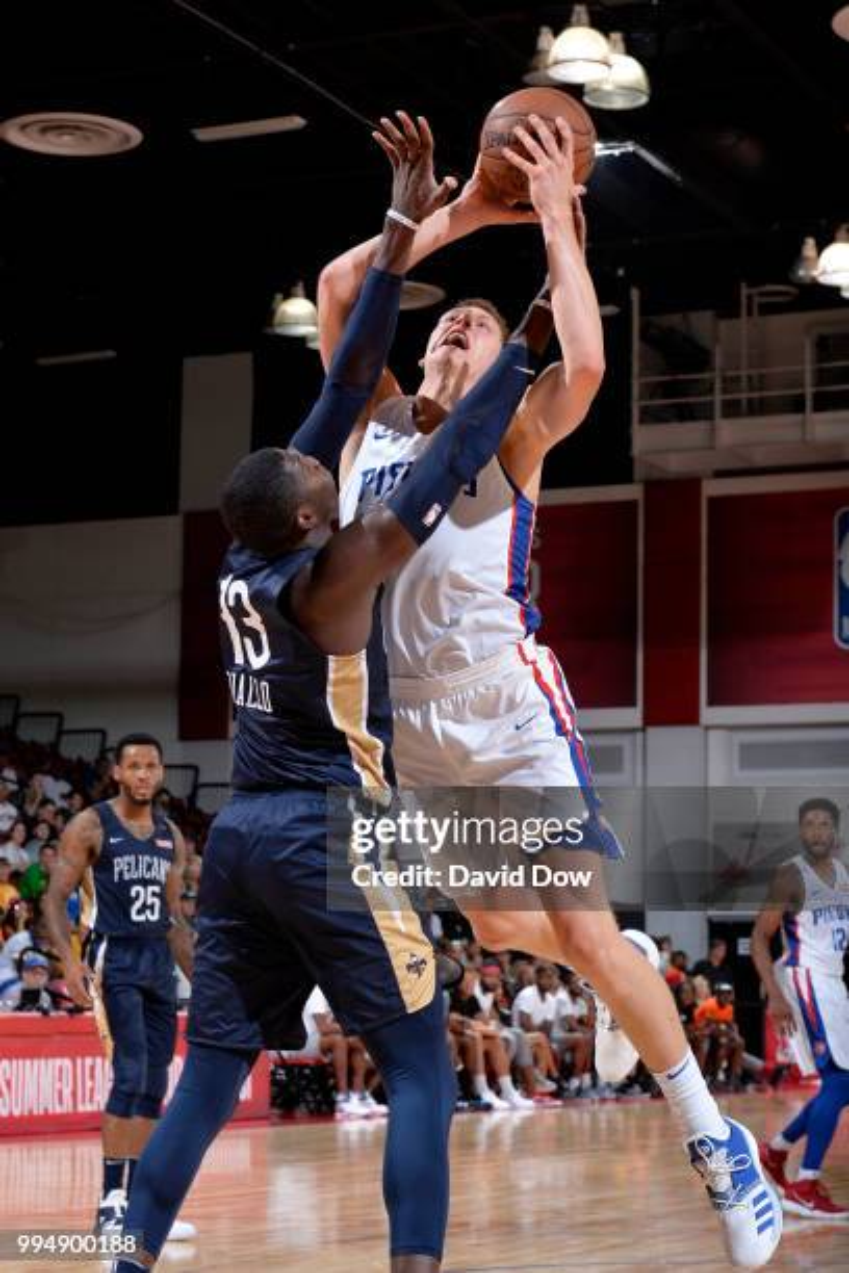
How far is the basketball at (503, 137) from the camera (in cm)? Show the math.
Edges: (529, 87), (529, 208)
Real size ≈ 31.6 cm
Size in the image = 208 − 87 = 121 px
Focal length ≈ 2040 px
Distance = focal length × real size / size in the image = 2040 × 31.6 / 121 = 532.8 cm
